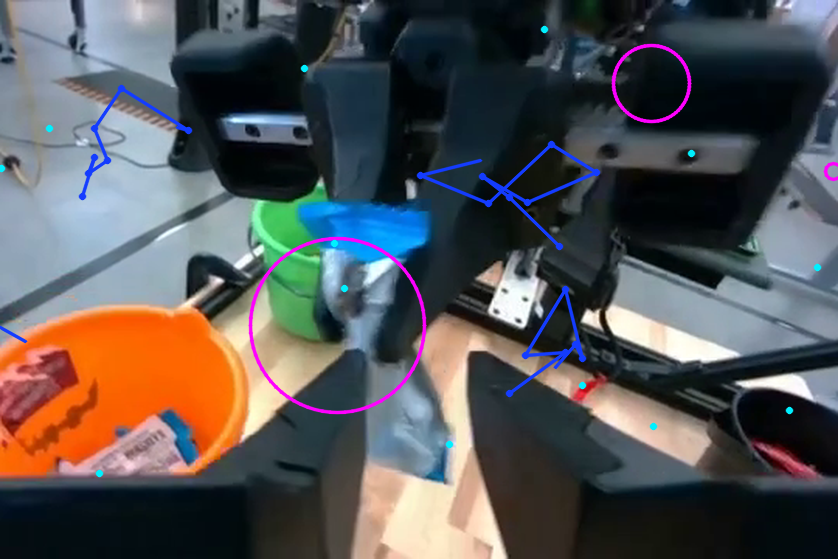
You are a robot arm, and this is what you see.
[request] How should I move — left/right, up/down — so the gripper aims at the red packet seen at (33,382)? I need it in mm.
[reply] left 248; down 127
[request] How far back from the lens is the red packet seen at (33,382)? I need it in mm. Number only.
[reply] 347
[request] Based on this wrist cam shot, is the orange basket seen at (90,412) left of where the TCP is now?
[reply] Yes
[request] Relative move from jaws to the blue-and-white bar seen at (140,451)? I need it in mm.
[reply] left 188; down 193; forward 217
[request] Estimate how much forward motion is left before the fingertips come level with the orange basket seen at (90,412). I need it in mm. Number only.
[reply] 241
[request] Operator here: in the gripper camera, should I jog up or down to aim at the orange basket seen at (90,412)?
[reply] down
